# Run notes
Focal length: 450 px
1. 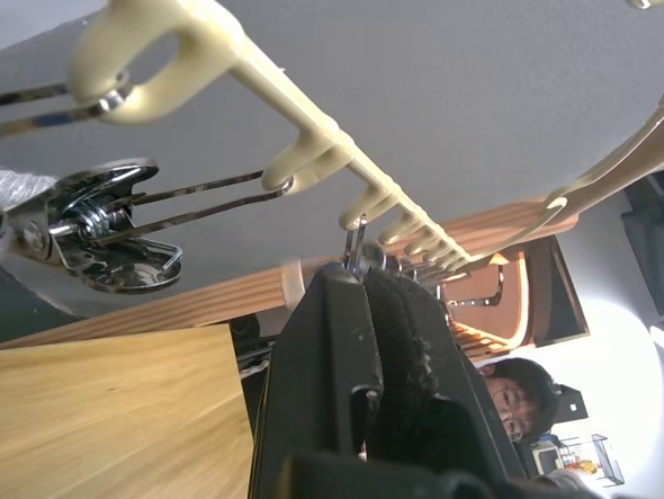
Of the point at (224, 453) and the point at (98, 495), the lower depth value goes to the point at (98, 495).
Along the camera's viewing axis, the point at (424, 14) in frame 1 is 38 centimetres out.
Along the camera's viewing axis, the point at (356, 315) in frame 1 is 7 centimetres out.
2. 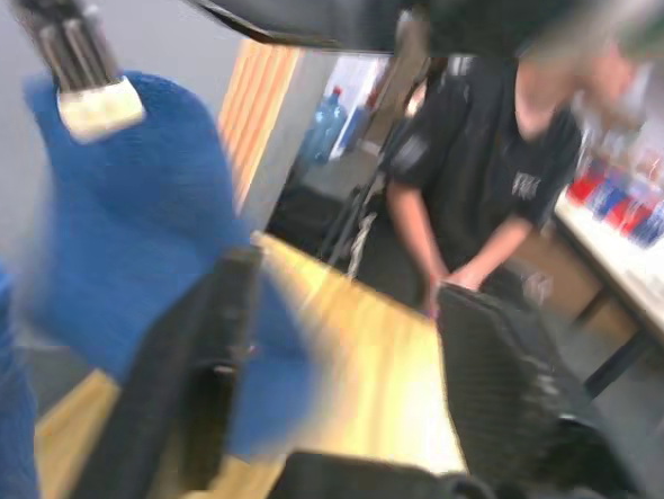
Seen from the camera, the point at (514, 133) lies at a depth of 93 centimetres.
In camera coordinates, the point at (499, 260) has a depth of 99 centimetres.
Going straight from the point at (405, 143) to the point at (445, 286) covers 89 centimetres.
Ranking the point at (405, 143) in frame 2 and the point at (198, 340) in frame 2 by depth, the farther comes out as the point at (405, 143) in frame 2.
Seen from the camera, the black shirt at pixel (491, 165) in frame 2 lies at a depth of 95 centimetres.
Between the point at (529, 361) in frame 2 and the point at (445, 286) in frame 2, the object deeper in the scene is the point at (445, 286) in frame 2.
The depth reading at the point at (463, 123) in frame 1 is 48 centimetres.
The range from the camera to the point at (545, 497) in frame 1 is 5 centimetres.
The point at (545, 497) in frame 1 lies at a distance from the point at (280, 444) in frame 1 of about 3 centimetres.
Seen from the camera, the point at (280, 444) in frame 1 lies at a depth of 6 centimetres.
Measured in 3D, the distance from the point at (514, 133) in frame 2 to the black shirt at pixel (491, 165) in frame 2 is 8 centimetres.
